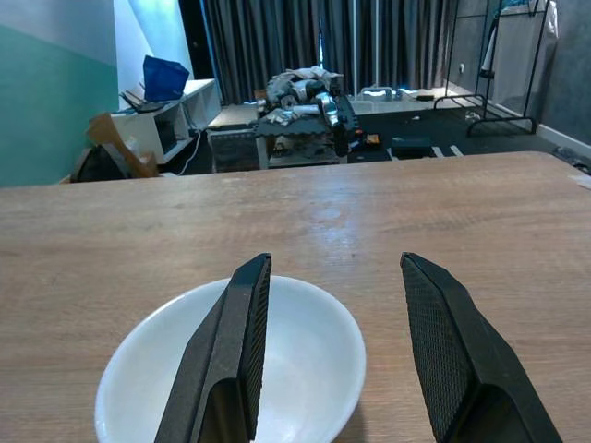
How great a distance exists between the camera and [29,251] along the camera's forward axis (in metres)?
0.444

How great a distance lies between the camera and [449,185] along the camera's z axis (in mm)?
495

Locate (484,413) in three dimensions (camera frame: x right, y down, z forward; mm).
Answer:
(35, 37, 68)

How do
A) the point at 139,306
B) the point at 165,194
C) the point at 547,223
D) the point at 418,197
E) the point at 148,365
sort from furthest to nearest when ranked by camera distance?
the point at 165,194
the point at 418,197
the point at 547,223
the point at 139,306
the point at 148,365

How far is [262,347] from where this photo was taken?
0.090 meters

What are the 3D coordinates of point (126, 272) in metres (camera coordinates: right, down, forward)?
(-0.173, 0.059, 0.384)

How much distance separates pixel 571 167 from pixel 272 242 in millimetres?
434

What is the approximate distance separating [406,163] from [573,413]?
1.376 feet

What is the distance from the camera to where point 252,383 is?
0.075m

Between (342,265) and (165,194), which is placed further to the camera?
(165,194)

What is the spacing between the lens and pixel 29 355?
0.292 metres

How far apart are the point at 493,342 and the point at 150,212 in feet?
1.632

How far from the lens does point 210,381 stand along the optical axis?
65 millimetres

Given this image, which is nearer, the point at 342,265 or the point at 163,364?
the point at 163,364

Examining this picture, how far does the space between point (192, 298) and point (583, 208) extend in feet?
1.407

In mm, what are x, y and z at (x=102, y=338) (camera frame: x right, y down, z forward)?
(-156, 100, 301)

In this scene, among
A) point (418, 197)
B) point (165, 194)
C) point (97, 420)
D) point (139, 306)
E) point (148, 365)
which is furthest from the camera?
point (165, 194)

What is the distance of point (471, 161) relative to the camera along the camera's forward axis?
1.852 ft

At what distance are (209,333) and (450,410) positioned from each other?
0.051m

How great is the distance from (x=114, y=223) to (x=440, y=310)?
489 millimetres

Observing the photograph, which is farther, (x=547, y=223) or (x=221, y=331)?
(x=547, y=223)

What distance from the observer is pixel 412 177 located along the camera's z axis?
20.95 inches

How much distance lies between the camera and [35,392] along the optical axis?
0.260m
